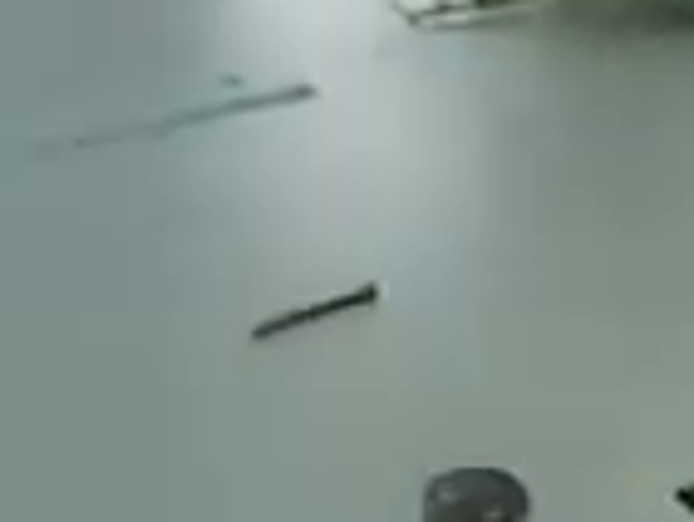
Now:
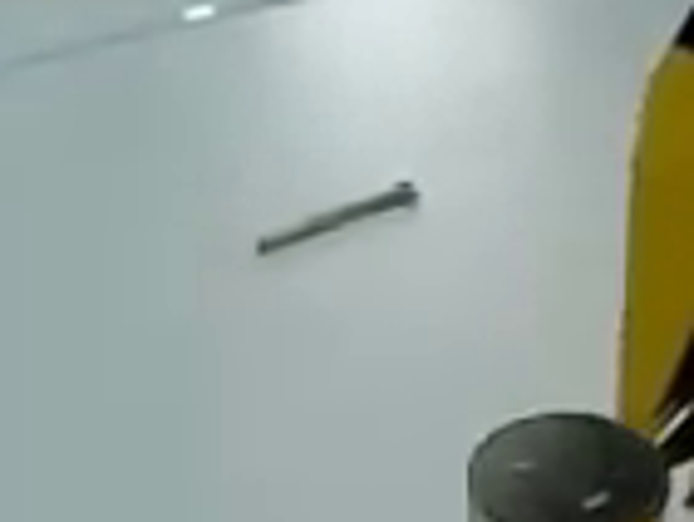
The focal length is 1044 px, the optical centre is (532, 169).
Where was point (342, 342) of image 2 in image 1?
[325, 410]
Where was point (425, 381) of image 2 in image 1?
[388, 442]
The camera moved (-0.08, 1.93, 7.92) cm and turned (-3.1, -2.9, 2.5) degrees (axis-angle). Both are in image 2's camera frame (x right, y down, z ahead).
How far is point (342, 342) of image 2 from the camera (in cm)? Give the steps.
In image 1: (325, 410)
Lens distortion: too large to triangulate
Depth by eye ≈ 22.8 cm
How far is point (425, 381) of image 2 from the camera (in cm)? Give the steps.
In image 1: (388, 442)
Lens distortion: too large to triangulate
Depth by eye ≈ 21.6 cm
